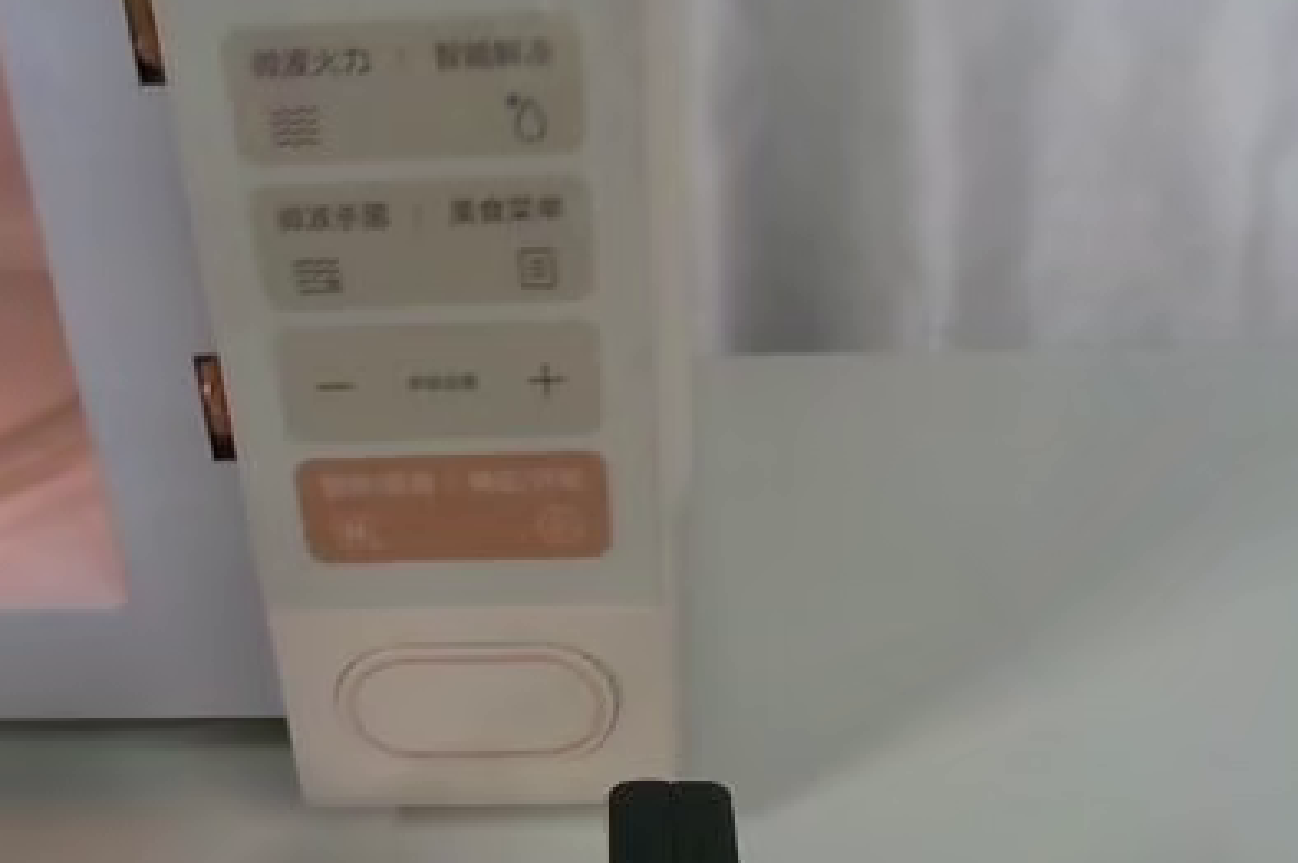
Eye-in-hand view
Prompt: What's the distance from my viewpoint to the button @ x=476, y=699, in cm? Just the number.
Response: 26.5

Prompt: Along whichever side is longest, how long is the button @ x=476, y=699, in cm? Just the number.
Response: 5.8

